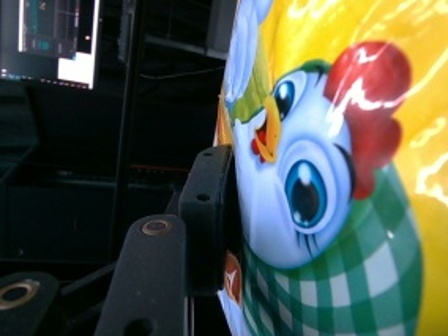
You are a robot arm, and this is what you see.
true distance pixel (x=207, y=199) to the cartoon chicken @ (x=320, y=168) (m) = 0.04
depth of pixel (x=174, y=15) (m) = 1.82
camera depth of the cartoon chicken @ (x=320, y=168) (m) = 0.06
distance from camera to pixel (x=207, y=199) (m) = 0.09
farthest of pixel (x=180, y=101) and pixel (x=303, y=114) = pixel (x=180, y=101)
